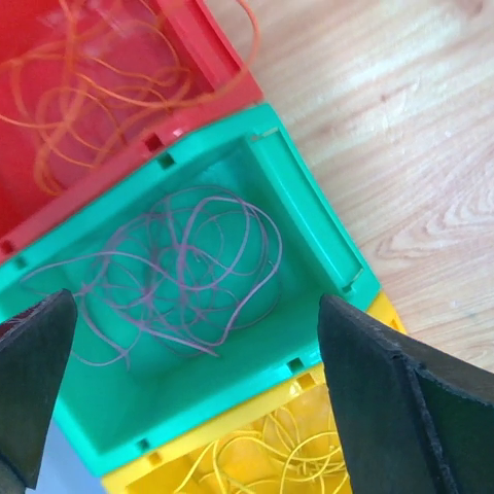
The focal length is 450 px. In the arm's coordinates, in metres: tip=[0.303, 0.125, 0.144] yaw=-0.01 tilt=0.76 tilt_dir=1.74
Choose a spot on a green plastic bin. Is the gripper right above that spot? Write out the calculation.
Green plastic bin: pixel (125, 411)
Going straight down, the gripper lands at: (231, 247)
Offset right in the image: about -0.061 m
Offset up in the image: about -0.101 m
Image right, in the arm's axes = (cos(yaw), sin(yaw)) = (cos(-0.01), sin(-0.01)) = (1.000, -0.010)
Image up, in the arm's axes = (-sin(yaw), cos(yaw)) = (0.010, 1.000)
Move = offset right * image right + offset up * image up = -0.061 * (1.000, -0.010) + (-0.101) * (0.010, 1.000) = (-0.062, -0.100) m
Goal = tip + move = (0.303, 0.125) + (-0.062, -0.100) = (0.241, 0.025) m
Distance to move = sqrt((-0.062)^2 + (-0.100)^2) = 0.118 m
Lined up (within 0.02 m)? 0.118 >= 0.02, so no
